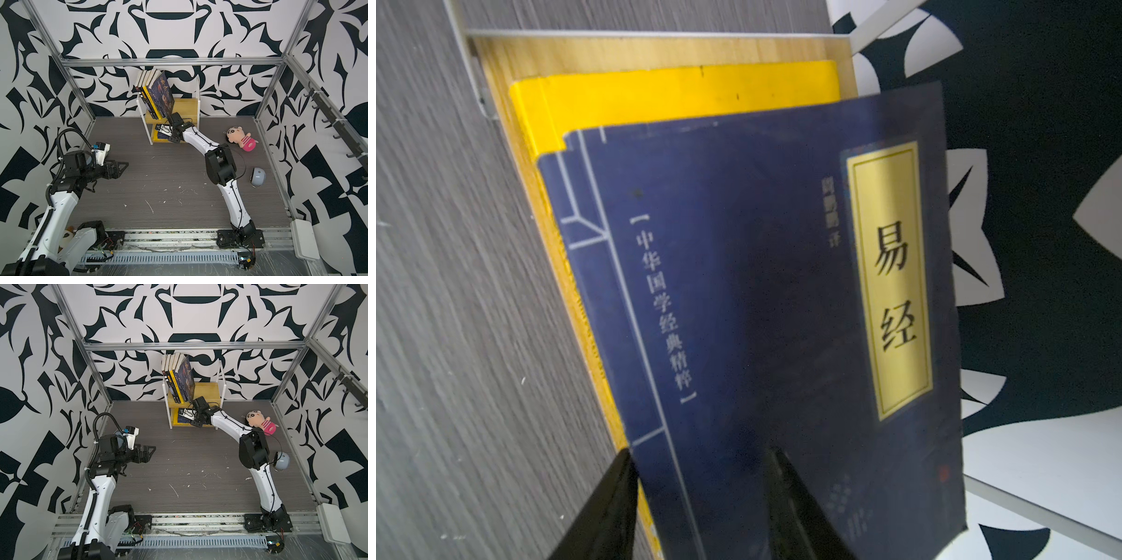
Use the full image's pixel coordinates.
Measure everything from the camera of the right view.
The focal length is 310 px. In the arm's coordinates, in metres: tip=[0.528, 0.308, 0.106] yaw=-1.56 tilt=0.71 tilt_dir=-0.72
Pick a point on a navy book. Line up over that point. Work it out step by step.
Navy book: pixel (738, 290)
Where the gripper would land: (701, 462)
Offset right in the picture ≈ 0.009 m
Offset up in the picture ≈ 0.049 m
Picture right, in the arm's axes = (cos(yaw), sin(yaw)) = (cos(-1.56), sin(-1.56)) = (0.011, -1.000)
Picture up, in the arm's axes = (-sin(yaw), cos(yaw)) = (1.000, 0.011)
Move = offset right · picture right + offset up · picture up = 0.009 · (0.011, -1.000) + 0.049 · (1.000, 0.011) = (0.049, -0.008) m
Target = tip + move = (0.528, 0.308) + (0.049, -0.008) = (0.577, 0.300) m
Distance to move = √(0.049² + (-0.008)²) = 0.050 m
Lined up before moving (within 0.02 m)? 0.050 ≥ 0.02, so no
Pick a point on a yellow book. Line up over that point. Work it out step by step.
Yellow book: pixel (689, 92)
Where the gripper would land: (701, 462)
Offset right in the picture ≈ 0.007 m (as if seen from straight overhead; perspective puts the point's pixel left of the landing spot)
Offset up in the picture ≈ 0.121 m
Picture right, in the arm's axes = (cos(yaw), sin(yaw)) = (cos(-1.56), sin(-1.56)) = (0.011, -1.000)
Picture up, in the arm's axes = (-sin(yaw), cos(yaw)) = (1.000, 0.011)
Move = offset right · picture right + offset up · picture up = 0.007 · (0.011, -1.000) + 0.121 · (1.000, 0.011) = (0.121, -0.006) m
Target = tip + move = (0.528, 0.308) + (0.121, -0.006) = (0.649, 0.302) m
Distance to move = √(0.121² + (-0.006)²) = 0.121 m
Lined up before moving (within 0.02 m)? 0.121 ≥ 0.02, so no
